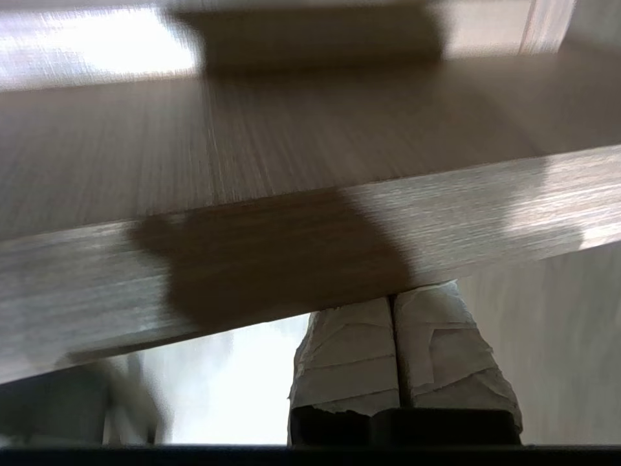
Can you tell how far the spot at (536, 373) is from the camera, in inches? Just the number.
13.6

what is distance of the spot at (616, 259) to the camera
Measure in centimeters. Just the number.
25.5

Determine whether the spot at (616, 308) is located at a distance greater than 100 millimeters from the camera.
Yes

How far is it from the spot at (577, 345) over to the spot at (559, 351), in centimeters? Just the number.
2.2

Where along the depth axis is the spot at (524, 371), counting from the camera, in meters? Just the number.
0.362

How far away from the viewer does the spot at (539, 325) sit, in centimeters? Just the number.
33.4

